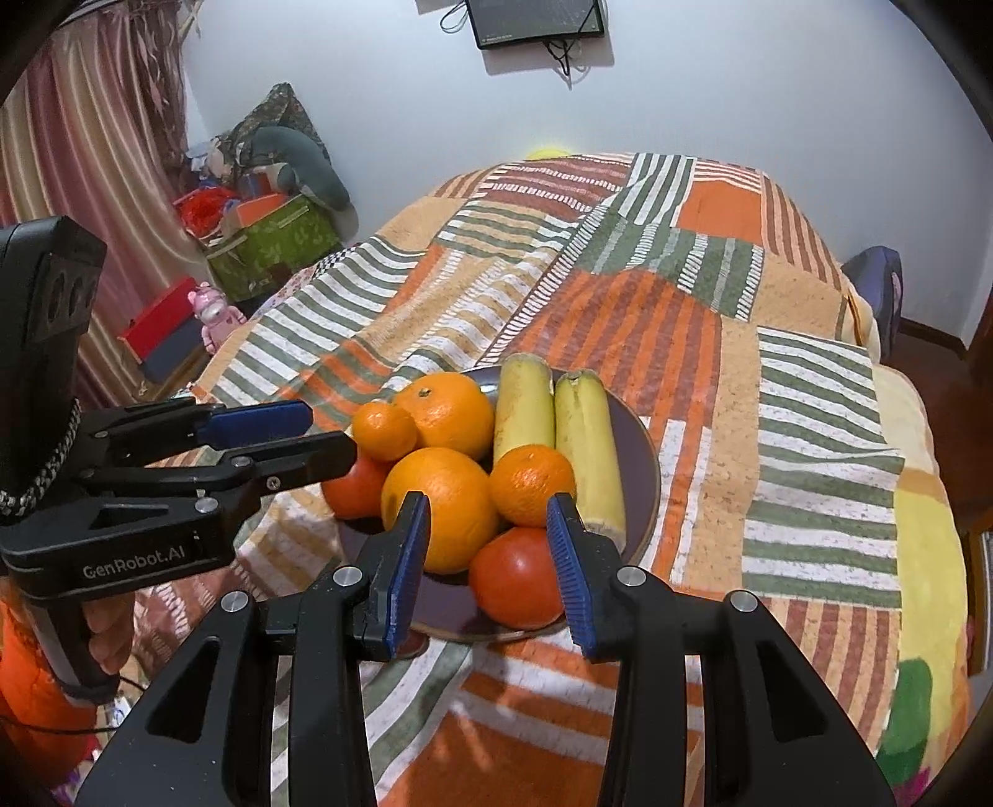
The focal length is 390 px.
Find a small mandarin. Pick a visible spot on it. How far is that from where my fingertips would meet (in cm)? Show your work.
Where the fingertips would meet: pixel (488, 517), depth ≈ 12.9 cm
Small mandarin: pixel (531, 485), depth ≈ 15.6 cm
Forward = object depth − fingertip depth = 15.6 − 12.9 = 2.7 cm
Right of the fingertips ≈ 1.8 cm
Down from the fingertips ≈ -0.6 cm
Straight-line distance = √(forward² + right² + down²) = √(2.7² + 1.8² + (-0.6)²) = 3.3 cm
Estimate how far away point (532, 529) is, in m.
0.156
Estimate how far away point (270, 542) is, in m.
0.226
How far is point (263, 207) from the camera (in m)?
1.155
